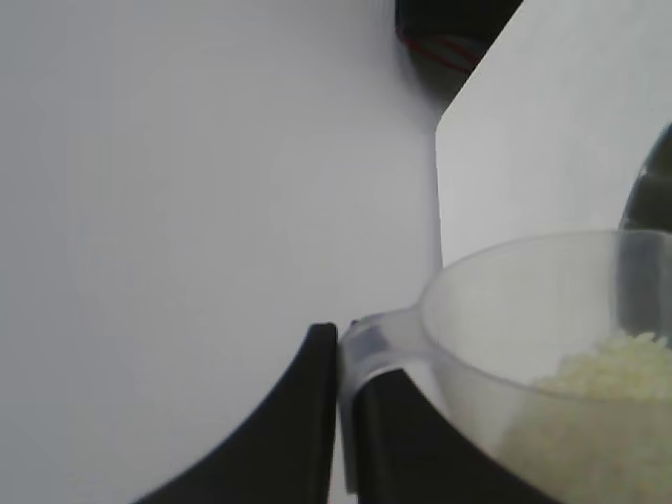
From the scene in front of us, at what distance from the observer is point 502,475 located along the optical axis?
66mm

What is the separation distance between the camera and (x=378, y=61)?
2.522 ft

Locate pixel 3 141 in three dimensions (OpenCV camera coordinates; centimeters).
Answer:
(-32.4, -9.2, 52.3)

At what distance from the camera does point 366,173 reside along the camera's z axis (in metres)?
0.695

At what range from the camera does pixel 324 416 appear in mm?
83

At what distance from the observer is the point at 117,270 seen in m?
0.523

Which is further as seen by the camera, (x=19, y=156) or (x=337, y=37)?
(x=337, y=37)

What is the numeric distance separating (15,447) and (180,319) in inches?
6.47

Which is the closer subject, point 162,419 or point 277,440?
point 277,440

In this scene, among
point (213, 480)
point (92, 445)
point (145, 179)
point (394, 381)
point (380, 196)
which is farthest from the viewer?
point (380, 196)

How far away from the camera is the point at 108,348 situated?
0.495 metres

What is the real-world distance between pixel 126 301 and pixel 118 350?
0.150 feet

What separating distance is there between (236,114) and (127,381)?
0.319 metres

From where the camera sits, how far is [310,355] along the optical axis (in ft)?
0.335

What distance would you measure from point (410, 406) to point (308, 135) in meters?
0.612

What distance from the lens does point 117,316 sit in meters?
0.508

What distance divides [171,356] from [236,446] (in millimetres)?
472

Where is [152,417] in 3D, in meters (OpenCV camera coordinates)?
(-0.170, 0.161, 0.488)

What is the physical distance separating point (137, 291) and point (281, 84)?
1.035 feet

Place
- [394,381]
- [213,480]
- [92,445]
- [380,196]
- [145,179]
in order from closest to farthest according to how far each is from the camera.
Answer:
[213,480] → [394,381] → [92,445] → [145,179] → [380,196]

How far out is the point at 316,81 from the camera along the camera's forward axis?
709 mm

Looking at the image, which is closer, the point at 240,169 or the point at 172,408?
the point at 172,408

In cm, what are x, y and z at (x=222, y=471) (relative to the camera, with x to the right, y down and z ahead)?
(-1.5, 2.9, 6.6)
